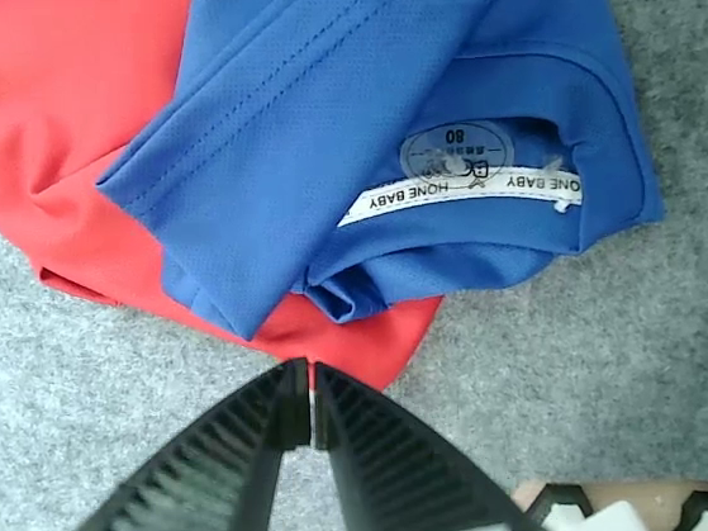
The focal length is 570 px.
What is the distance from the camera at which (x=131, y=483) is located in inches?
3.51

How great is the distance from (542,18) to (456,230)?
0.233 ft

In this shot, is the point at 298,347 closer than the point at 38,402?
Yes

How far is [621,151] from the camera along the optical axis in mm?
187

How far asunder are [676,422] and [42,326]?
0.261 metres

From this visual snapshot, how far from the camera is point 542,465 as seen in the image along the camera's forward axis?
0.737 ft

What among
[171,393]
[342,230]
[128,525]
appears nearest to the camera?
[128,525]

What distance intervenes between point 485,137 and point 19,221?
16.4 cm

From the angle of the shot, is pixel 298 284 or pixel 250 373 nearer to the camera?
pixel 298 284

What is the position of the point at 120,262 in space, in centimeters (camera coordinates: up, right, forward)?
(0.1, -8.2, 19.9)

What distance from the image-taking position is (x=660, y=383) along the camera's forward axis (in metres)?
0.215

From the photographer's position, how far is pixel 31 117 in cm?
19.4

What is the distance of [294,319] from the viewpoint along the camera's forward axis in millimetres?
206

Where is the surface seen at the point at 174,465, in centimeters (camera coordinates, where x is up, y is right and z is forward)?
(-3.3, -3.0, 9.4)

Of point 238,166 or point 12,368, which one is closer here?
point 238,166

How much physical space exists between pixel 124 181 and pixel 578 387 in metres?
0.176

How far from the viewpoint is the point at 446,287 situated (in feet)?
0.643

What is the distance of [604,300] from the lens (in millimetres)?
212

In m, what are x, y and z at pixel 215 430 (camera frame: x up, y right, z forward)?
(-0.030, -0.025, 0.104)

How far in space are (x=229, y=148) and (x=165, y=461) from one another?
0.338ft

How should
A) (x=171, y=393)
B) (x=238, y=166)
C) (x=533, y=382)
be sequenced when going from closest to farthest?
(x=238, y=166), (x=533, y=382), (x=171, y=393)

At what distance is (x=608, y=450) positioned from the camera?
0.725 ft

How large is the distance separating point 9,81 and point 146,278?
80 mm
